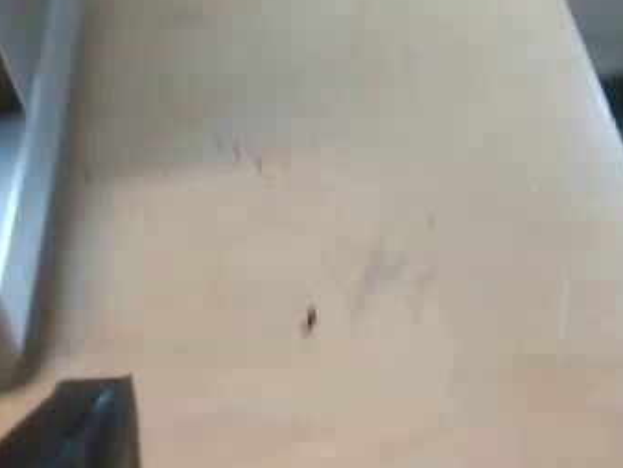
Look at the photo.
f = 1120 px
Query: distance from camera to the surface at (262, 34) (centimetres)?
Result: 65.9cm
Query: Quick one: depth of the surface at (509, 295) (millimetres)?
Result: 492mm
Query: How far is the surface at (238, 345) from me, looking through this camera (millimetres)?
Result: 495mm
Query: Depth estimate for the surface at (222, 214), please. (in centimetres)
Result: 55.5cm
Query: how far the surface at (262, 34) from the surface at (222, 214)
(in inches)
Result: 5.9in
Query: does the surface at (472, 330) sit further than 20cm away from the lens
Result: yep
